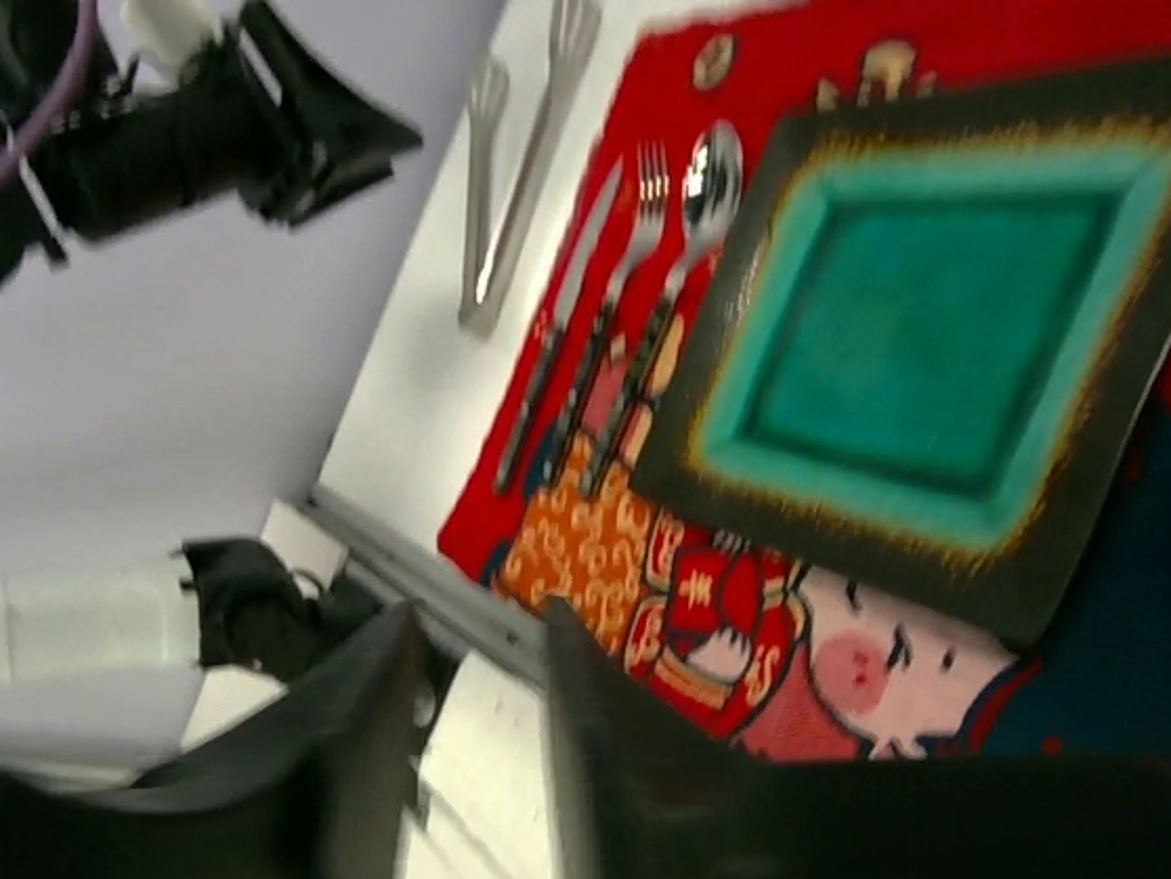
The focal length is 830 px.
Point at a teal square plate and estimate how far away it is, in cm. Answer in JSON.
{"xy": [928, 345], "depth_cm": 32.8}
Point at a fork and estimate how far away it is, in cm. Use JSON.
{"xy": [653, 166], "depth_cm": 49.4}
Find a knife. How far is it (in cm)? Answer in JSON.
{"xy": [573, 282], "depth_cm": 53.1}
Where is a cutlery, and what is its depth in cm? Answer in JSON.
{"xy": [712, 183], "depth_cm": 44.2}
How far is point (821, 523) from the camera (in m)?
0.332
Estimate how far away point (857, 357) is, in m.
0.351
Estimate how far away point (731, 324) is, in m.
0.400
